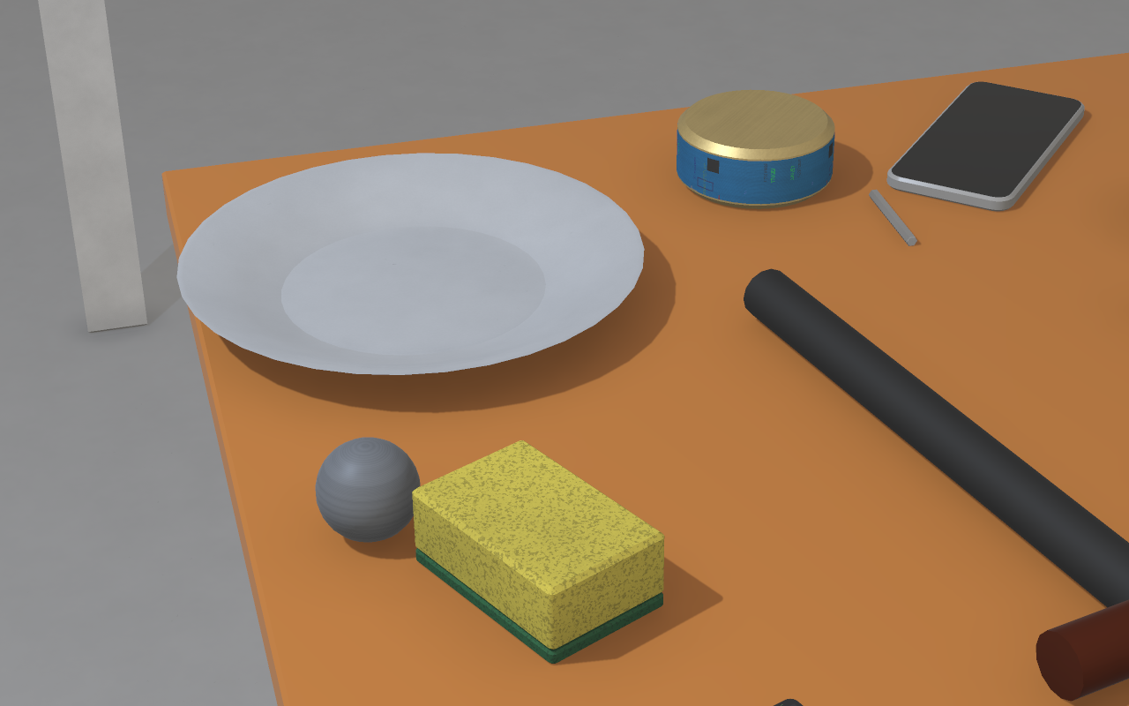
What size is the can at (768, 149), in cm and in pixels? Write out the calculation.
Actual span ≈ 8.4 cm
Edge pixels: (676, 149), (833, 149)
Span in the image = 833 - 676 = 157 px
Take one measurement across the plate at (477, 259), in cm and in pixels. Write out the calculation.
Actual span ≈ 22.7 cm
Edge pixels: (176, 277), (643, 250)
Span in the image = √((643 - 176)² + (277 - 250)²) = 468 px
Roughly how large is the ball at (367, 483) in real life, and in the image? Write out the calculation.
Actual span ≈ 4.2 cm
Edge pixels: (354, 540), (378, 438)
Span in the image = √((378 - 354)² + (540 - 438)²) = 105 px
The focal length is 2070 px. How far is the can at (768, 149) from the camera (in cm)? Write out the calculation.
Distance = focal length × actual span / span in the image = 2070 × 8.4 / 157 = 110.8 cm
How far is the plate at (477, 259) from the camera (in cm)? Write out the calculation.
Distance = focal length × actual span / span in the image = 2070 × 22.7 / 468 = 100.4 cm
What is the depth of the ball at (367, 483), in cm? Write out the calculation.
Distance = focal length × actual span / span in the image = 2070 × 4.2 / 105 = 82.8 cm
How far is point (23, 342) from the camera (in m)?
2.42
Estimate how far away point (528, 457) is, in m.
0.84
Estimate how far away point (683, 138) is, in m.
1.11
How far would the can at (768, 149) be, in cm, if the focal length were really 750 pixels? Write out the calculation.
Distance = focal length × actual span / span in the image = 750 × 8.4 / 157 = 40.1 cm
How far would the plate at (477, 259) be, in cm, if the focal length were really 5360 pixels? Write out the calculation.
Distance = focal length × actual span / span in the image = 5360 × 22.7 / 468 = 260.0 cm
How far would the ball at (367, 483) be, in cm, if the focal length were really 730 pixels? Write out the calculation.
Distance = focal length × actual span / span in the image = 730 × 4.2 / 105 = 29.2 cm
